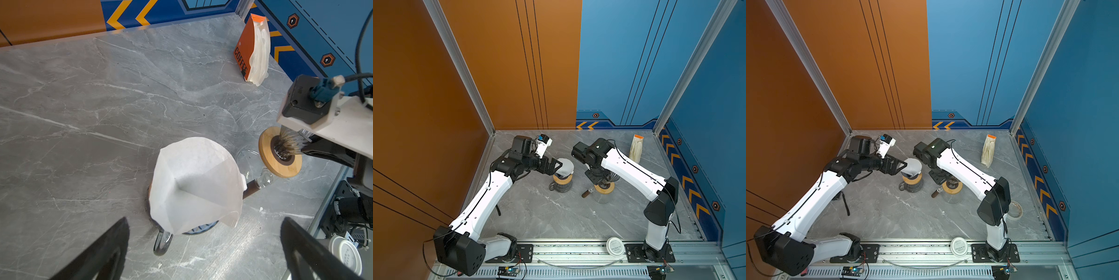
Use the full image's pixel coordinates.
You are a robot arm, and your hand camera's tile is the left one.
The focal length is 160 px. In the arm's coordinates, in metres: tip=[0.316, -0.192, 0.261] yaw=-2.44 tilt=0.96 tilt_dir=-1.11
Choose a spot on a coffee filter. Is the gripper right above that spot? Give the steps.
Coffee filter: at (196, 184)
Where the gripper would land: (179, 224)
Error right in the picture: about 0.031 m
Error up in the picture: about 0.047 m
Picture right, in the arm's axes = (cos(yaw), sin(yaw)) = (cos(-2.44), sin(-2.44)) = (-0.764, -0.645)
Picture up, in the arm's axes = (-sin(yaw), cos(yaw)) = (0.645, -0.764)
Move = error right * picture right + error up * picture up = 0.031 * (-0.764, -0.645) + 0.047 * (0.645, -0.764) = (0.007, -0.056) m
Target = tip + move = (0.316, -0.192) + (0.007, -0.056) = (0.323, -0.248) m
Length of the move = sqrt(0.007^2 + (-0.056)^2) = 0.056 m
Lined up (within 0.02 m)? 0.056 >= 0.02, so no
